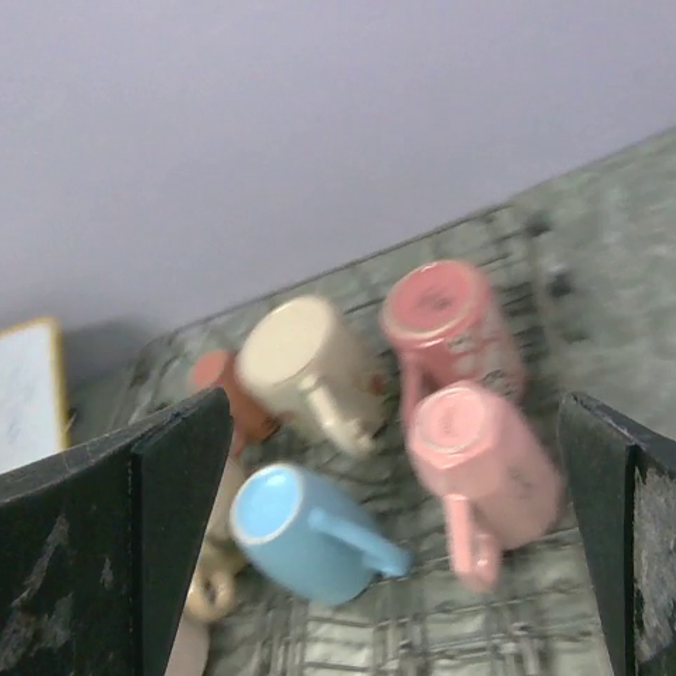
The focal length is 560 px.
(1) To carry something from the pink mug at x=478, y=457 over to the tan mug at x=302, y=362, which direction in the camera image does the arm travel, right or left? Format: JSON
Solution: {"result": "left"}
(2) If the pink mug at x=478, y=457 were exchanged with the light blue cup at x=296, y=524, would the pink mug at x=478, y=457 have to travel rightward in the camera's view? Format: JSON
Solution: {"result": "no"}
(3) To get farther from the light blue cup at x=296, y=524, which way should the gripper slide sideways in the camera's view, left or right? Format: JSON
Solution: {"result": "right"}
